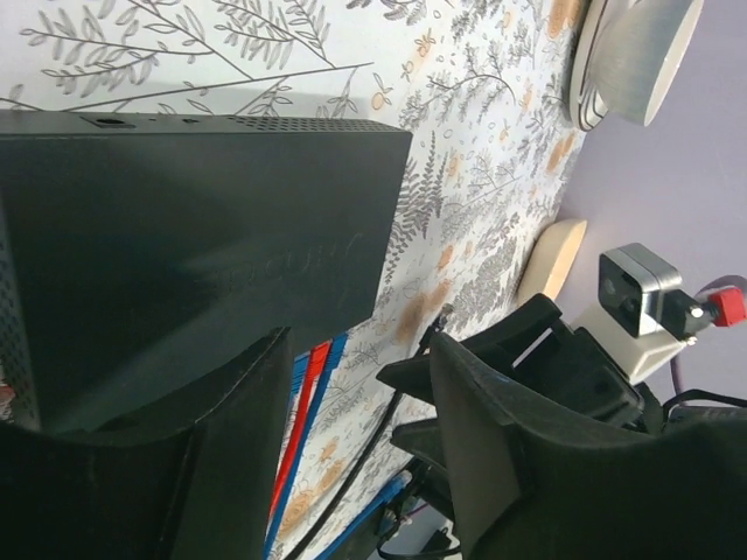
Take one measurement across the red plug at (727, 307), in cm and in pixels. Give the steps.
Real size ≈ 1.9 cm
Endpoints: (724, 290), (732, 325)
Size in the image = √((732 − 724)² + (325 − 290)²) = 36 px
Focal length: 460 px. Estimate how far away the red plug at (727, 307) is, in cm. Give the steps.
Distance from the camera = focal length × real size / size in the image = 460 × 1.9 / 36 = 24.3 cm
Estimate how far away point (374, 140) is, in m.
0.18
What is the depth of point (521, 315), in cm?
30.1
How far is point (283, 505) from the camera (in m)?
0.30
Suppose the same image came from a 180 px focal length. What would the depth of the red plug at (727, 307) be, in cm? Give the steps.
Distance from the camera = focal length × real size / size in the image = 180 × 1.9 / 36 = 9.5 cm
